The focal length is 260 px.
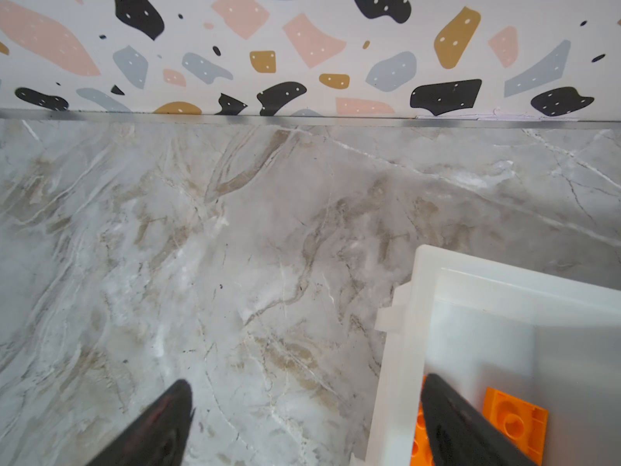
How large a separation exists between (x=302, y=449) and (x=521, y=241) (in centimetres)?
21.6

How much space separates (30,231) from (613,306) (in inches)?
15.93

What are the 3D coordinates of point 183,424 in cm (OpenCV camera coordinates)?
(-4.2, 5.9, 8.3)

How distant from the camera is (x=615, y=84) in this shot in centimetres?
22.2

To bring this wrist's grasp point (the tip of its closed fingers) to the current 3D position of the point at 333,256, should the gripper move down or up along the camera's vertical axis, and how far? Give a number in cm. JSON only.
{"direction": "up", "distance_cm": 3.7}

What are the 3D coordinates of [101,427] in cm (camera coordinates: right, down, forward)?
(-15.3, 13.3, 18.0)

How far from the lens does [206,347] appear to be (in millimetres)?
192

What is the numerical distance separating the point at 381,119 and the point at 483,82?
83 mm

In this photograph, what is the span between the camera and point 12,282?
0.216 meters

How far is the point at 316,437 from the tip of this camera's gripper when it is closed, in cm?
11.1

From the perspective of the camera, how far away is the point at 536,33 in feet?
0.628

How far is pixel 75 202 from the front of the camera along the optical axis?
235 mm

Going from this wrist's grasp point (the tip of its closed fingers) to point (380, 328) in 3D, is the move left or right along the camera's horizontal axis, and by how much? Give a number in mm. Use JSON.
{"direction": "right", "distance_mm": 51}

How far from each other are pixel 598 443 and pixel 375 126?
237mm

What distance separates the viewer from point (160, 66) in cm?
23.0

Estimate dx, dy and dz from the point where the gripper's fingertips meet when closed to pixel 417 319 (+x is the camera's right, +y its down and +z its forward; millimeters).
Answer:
(52, -18, 27)

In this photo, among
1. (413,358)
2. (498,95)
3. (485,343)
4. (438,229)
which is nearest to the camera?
(413,358)

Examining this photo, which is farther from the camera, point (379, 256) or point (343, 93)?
point (343, 93)

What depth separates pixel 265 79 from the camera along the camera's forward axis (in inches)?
9.32

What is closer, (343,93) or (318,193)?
(318,193)

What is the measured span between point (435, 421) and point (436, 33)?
22.6 centimetres

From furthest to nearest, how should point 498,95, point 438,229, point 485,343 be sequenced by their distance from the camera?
1. point 498,95
2. point 438,229
3. point 485,343

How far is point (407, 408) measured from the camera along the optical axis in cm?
10.9

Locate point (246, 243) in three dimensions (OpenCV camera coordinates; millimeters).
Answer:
(-53, 9, 215)

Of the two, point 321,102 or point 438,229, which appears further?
point 321,102

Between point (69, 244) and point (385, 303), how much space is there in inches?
10.69

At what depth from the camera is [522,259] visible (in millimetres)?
200
